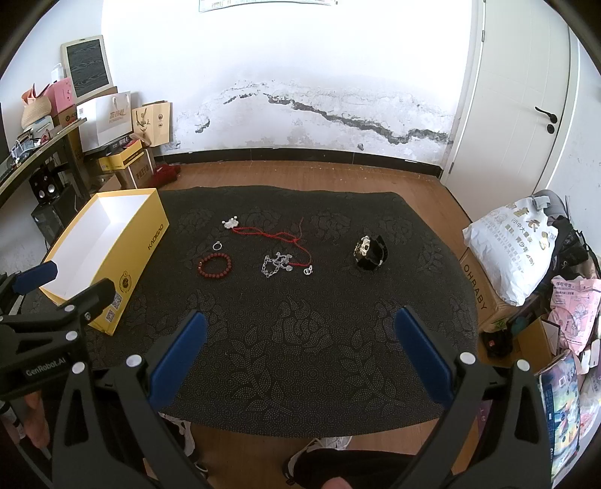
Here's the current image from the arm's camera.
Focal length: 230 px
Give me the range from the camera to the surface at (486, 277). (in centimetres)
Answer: 70.0 cm
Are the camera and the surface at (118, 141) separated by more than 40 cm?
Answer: yes
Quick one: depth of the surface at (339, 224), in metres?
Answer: 0.526 m
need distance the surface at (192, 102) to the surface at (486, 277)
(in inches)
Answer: 81.1 in
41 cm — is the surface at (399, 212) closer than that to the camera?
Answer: no
